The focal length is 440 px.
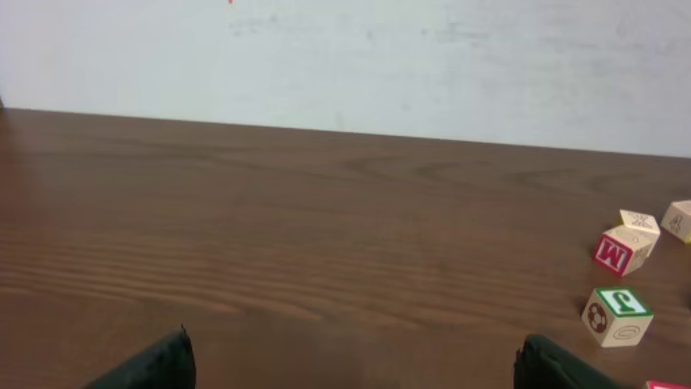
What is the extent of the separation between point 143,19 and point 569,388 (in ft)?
2.06

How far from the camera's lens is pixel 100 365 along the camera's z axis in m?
0.28

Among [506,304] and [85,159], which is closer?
[506,304]

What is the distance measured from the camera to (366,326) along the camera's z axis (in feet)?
1.03

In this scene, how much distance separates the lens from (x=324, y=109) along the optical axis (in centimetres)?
60.1

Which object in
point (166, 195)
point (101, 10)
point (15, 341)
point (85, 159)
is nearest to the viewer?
point (15, 341)

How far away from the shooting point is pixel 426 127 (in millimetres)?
600

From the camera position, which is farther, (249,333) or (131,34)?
(131,34)

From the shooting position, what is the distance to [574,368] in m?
0.07

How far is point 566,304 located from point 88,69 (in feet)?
2.11

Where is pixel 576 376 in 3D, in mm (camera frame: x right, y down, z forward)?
(39, 31, 71)

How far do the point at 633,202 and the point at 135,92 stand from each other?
648mm

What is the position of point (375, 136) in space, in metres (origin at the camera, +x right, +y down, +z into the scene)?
(0.042, -0.080, 0.605)

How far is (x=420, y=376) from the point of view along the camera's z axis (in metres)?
0.28

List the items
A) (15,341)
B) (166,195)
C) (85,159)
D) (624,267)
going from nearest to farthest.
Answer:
(15,341)
(624,267)
(166,195)
(85,159)

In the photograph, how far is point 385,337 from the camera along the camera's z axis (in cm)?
30.5

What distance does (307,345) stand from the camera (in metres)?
0.30

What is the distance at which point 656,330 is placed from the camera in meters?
0.32

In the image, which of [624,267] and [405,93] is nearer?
[624,267]

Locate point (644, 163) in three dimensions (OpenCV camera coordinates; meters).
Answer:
(0.397, -0.041, 0.566)

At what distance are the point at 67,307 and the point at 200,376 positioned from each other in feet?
0.41

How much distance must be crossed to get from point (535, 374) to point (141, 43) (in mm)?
626

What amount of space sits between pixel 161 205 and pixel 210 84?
0.740ft
